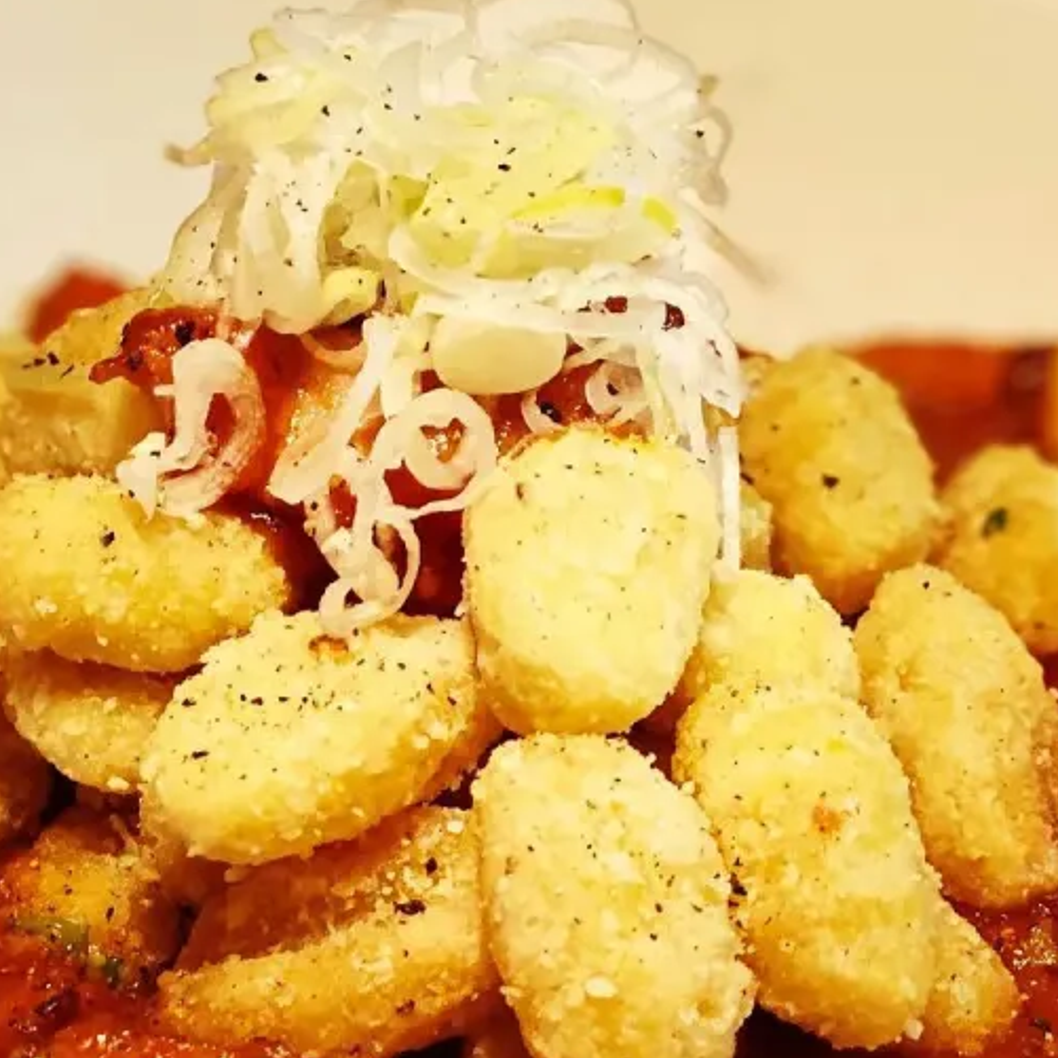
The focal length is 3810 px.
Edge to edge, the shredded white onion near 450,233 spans 0.055 meters.
